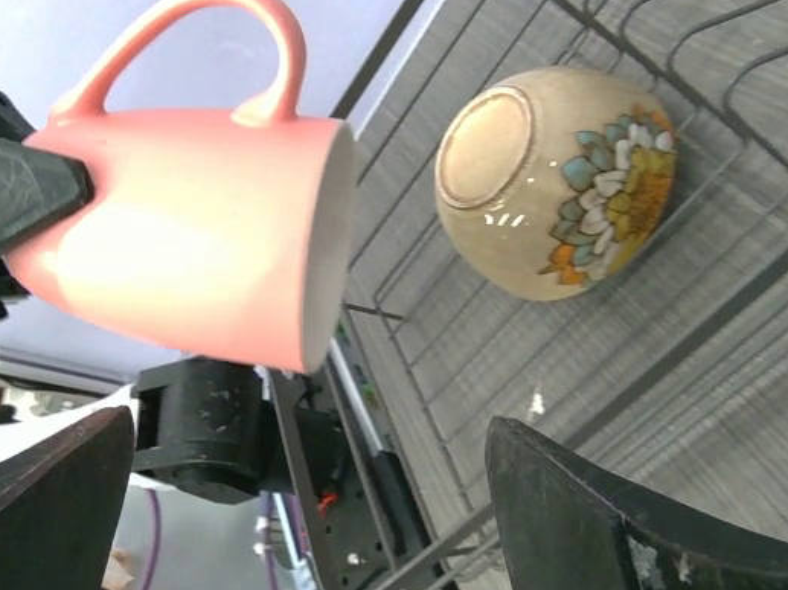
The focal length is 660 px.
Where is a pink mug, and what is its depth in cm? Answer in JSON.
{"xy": [198, 261], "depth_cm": 18.6}
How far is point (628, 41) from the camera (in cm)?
34.4
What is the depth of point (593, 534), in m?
0.091
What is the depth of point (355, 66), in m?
0.614
